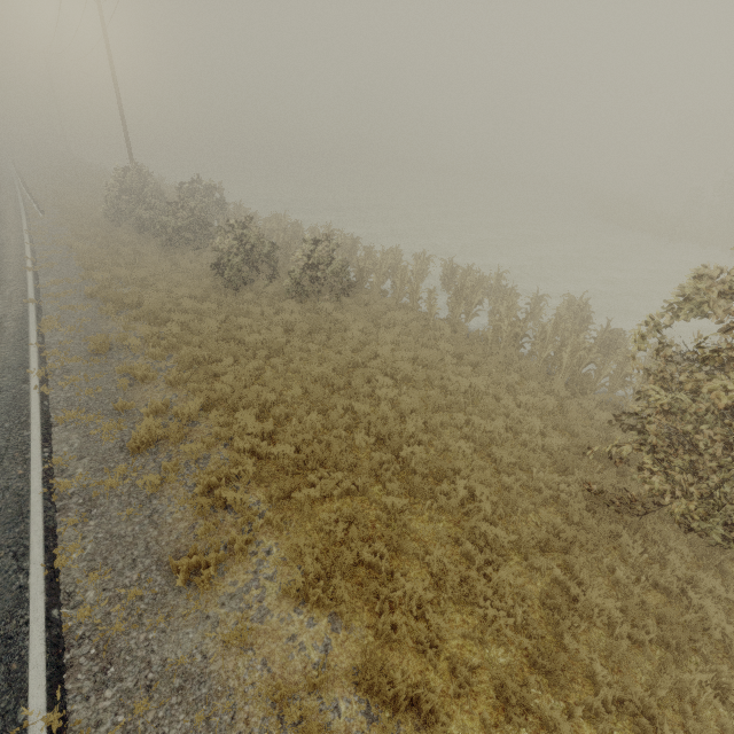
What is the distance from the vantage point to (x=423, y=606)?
233 inches

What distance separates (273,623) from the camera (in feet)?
18.4

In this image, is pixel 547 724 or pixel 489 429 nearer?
pixel 547 724

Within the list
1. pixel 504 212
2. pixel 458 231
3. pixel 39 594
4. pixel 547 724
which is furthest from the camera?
pixel 504 212

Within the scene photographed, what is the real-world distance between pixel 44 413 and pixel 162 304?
22.5 ft

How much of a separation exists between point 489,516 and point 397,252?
51.9ft

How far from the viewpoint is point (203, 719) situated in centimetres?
466

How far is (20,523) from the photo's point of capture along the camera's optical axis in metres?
6.51

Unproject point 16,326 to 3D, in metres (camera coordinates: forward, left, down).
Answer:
(12.23, 11.68, -1.36)

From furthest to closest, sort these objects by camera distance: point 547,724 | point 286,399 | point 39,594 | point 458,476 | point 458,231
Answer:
point 458,231 > point 286,399 > point 458,476 > point 39,594 > point 547,724

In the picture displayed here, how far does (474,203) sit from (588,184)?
85.4 feet

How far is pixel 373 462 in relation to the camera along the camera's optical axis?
7996mm

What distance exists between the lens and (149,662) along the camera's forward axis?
201 inches

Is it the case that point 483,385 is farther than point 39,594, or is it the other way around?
point 483,385

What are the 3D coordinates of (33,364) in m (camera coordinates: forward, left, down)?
(10.55, 9.58, -0.08)

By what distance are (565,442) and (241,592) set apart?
796 centimetres

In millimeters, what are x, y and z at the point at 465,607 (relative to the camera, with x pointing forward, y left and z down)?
(6156, -1645, 4030)

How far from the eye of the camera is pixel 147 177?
24797 millimetres

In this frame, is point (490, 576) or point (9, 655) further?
point (490, 576)

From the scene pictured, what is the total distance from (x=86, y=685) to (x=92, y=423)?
19.0 ft

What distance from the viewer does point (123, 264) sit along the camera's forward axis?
1750cm

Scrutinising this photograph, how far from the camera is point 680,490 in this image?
604cm
